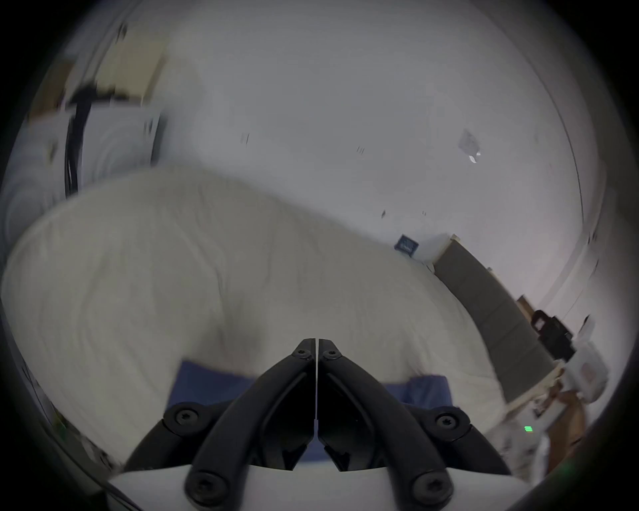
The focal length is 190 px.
1. How far is the surface at (x=422, y=156) from where the picture was taken? In inches, please.
around 38.1 inches
2. Tell me which of the surface at (x=241, y=356) and the surface at (x=458, y=356) is more distant from the lens.
the surface at (x=458, y=356)
3. Estimate the camera's range to the surface at (x=348, y=221). In inches, please.
around 47.2 inches
